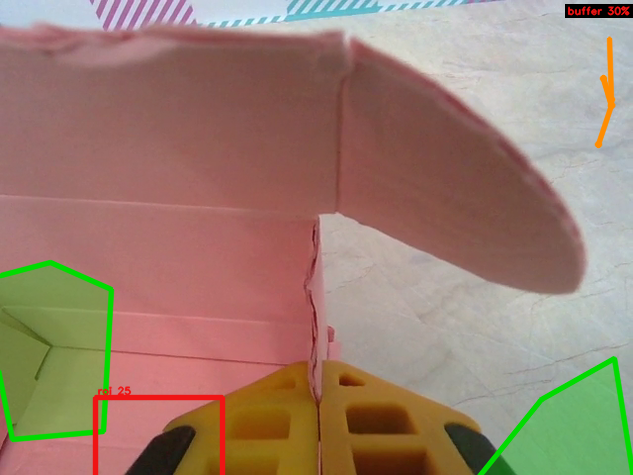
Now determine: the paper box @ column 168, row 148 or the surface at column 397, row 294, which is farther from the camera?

surface at column 397, row 294

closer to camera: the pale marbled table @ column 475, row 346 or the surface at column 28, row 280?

surface at column 28, row 280

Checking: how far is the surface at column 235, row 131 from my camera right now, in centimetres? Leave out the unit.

6.7

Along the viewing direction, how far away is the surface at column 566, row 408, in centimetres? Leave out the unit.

17.5

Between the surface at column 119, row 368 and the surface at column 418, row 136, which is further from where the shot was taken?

surface at column 119, row 368

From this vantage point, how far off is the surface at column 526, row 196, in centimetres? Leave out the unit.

6.8

